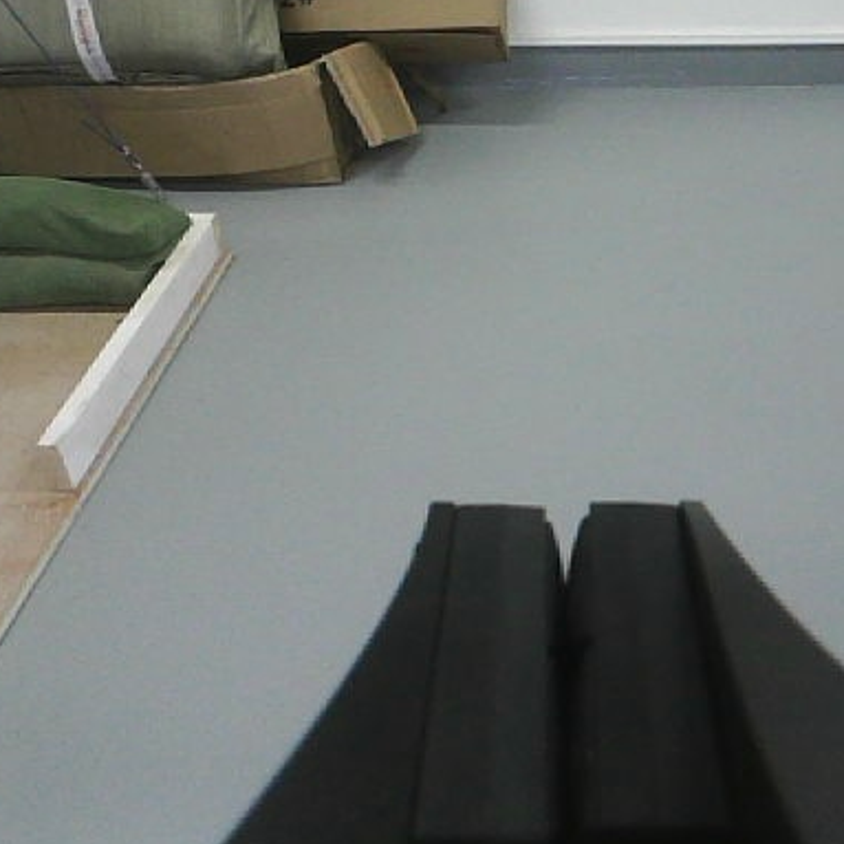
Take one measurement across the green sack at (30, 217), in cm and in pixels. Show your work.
Real span ≈ 12.5 cm
Edges: (30, 250), (32, 177)
Span in pixels = √((32 - 30)² + (250 - 177)²) = 73 px
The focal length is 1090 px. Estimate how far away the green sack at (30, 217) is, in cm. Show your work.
Distance = focal length · real span / span in pixels = 1090 · 12.5 / 73 = 186.6 cm
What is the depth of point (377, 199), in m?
2.243
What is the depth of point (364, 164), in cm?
239.1
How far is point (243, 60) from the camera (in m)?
2.129
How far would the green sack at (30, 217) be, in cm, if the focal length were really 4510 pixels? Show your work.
Distance = focal length · real span / span in pixels = 4510 · 12.5 / 73 = 772.3 cm
